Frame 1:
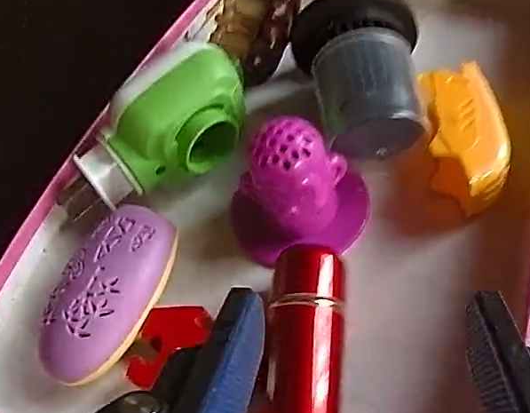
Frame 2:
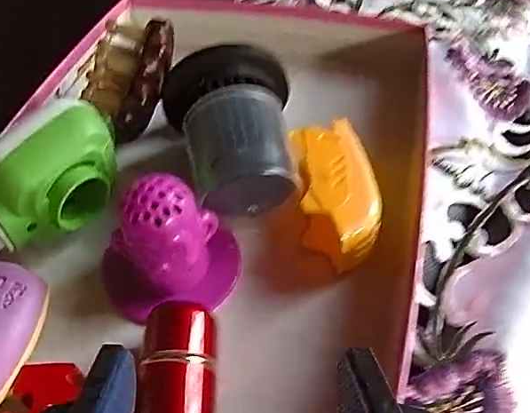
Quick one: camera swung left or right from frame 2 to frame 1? left
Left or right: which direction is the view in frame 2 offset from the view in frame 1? right
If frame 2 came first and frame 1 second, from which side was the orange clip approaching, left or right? left
